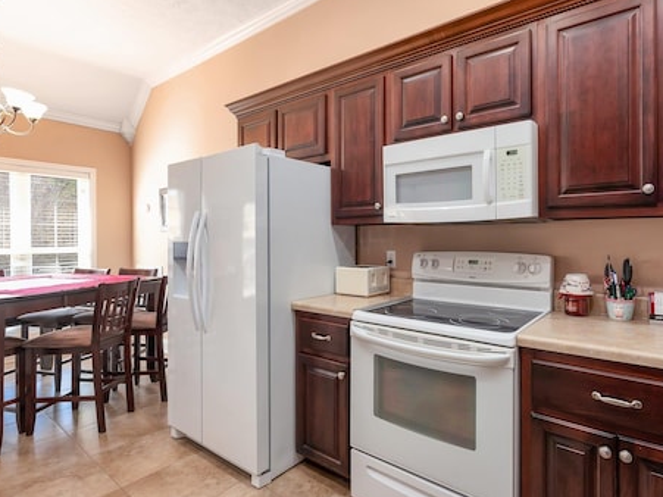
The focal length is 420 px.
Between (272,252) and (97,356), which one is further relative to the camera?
(97,356)

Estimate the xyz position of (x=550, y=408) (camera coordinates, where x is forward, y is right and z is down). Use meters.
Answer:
(1.42, 0.77, 0.56)

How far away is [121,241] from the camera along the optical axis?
548cm

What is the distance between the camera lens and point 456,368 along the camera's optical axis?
161cm

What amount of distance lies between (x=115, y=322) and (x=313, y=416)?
65.7 inches

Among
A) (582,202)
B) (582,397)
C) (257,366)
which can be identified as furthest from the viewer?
(257,366)

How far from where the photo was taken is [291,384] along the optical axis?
2.34 m

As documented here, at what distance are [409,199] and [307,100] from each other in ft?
3.49

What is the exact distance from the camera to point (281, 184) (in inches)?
89.7

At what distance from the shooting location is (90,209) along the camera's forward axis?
524 cm

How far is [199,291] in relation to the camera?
241 cm

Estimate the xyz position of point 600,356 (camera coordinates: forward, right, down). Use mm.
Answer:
(1299, 874, 351)

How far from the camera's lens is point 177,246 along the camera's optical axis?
2.60 meters

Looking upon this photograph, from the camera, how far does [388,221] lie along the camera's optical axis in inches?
87.4

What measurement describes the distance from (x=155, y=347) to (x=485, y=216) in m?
3.07

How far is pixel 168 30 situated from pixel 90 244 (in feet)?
9.11

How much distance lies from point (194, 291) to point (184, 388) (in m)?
0.66

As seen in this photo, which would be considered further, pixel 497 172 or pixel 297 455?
pixel 297 455

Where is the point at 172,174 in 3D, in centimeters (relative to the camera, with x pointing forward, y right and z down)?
(263, -97, -46)

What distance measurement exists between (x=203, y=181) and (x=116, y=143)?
3762 millimetres

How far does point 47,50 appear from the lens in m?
4.31

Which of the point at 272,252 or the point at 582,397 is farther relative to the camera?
the point at 272,252

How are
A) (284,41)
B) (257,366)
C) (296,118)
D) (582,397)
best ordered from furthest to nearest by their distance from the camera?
(284,41) → (296,118) → (257,366) → (582,397)
